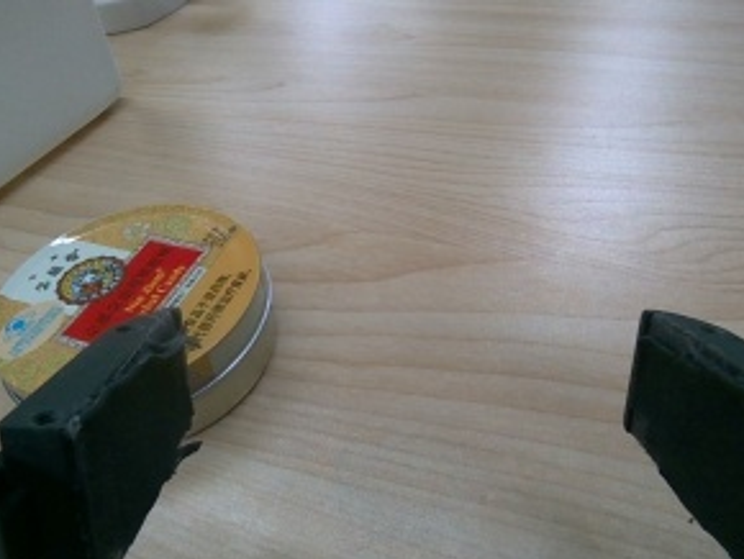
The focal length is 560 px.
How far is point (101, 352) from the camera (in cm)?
7.7
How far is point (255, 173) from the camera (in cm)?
21.3
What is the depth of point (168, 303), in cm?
13.6
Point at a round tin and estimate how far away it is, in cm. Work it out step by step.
Location: (157, 257)
Endpoints: (6, 282), (272, 337)
Size in the image = √((272 − 6)² + (337 − 282)²) = 272 px
Physical size ≈ 7.3 cm
Distance from the camera = focal length × physical size ÷ size in the image = 560 × 7.3 ÷ 272 = 15.0 cm
